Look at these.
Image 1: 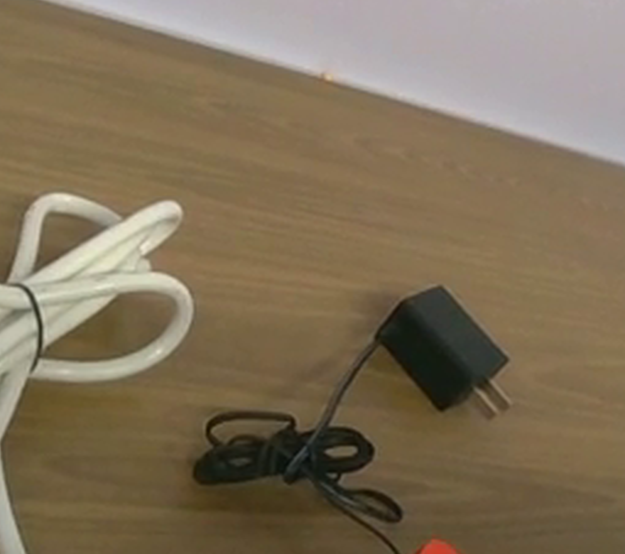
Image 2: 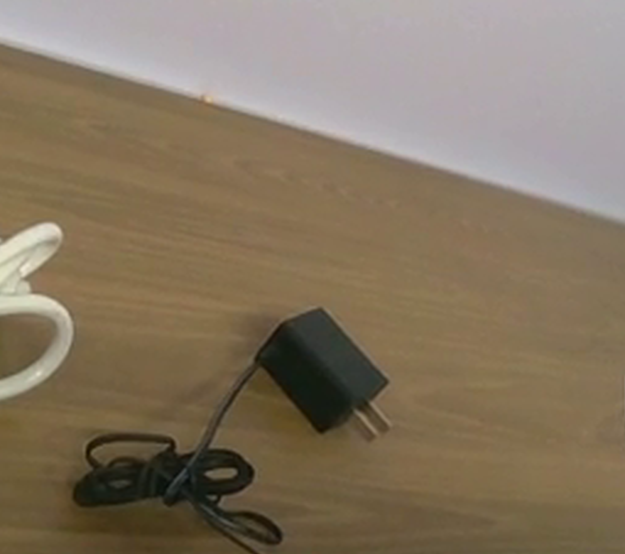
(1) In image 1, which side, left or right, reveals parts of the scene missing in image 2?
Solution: left
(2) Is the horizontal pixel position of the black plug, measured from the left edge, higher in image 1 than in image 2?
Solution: yes
